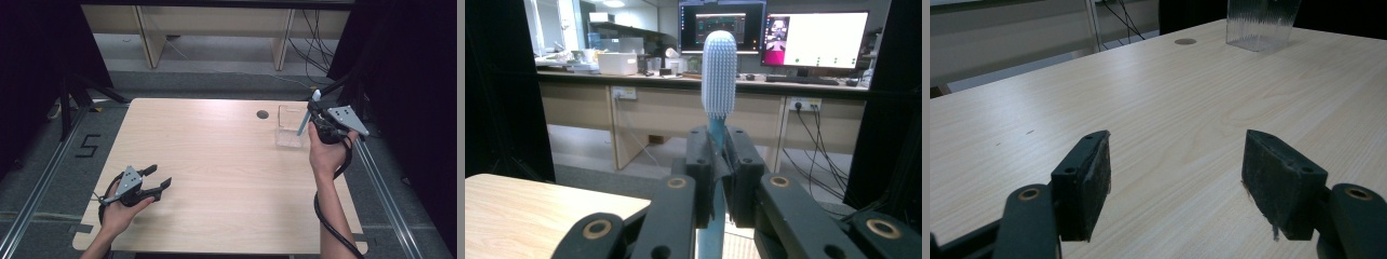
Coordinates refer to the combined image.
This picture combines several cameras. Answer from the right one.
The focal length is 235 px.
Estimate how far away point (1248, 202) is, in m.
0.17
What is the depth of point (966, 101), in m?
0.33
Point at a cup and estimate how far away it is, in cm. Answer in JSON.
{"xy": [1261, 24], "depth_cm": 40.0}
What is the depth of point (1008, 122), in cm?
28.1
